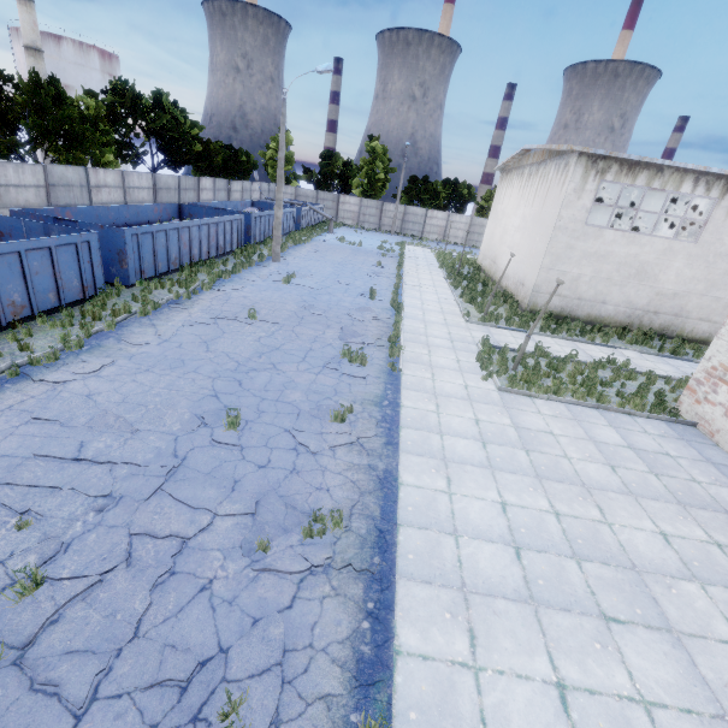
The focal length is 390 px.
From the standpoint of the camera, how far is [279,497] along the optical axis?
655 centimetres

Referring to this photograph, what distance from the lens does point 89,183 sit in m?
20.9

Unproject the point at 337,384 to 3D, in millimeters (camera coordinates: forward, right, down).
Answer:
(10619, -737, 570)

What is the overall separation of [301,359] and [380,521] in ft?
21.0

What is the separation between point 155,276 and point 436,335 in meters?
12.4

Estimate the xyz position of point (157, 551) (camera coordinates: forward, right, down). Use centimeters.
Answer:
(526, -287, 260)

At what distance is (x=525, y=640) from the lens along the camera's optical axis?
4.97 metres

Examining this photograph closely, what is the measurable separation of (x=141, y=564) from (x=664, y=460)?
1142cm

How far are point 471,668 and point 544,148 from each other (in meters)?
25.1

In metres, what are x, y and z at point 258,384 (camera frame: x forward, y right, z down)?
(9.95, -2.75, 0.53)

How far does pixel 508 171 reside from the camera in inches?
1216

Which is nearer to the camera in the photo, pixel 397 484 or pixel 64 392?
pixel 397 484

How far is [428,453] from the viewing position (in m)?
8.38

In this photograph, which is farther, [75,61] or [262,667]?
[75,61]

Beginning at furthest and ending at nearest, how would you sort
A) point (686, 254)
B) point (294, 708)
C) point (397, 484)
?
point (686, 254) → point (397, 484) → point (294, 708)

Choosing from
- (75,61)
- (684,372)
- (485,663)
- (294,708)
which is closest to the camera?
(294,708)

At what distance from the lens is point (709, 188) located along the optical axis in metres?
18.4

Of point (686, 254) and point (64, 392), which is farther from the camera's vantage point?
point (686, 254)

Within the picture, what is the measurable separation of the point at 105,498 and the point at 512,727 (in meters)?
6.20

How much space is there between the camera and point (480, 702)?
4.27 meters

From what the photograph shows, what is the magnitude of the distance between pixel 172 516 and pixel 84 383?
4.96 meters

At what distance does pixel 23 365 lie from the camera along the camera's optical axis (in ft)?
29.6

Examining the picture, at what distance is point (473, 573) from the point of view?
5.78 meters
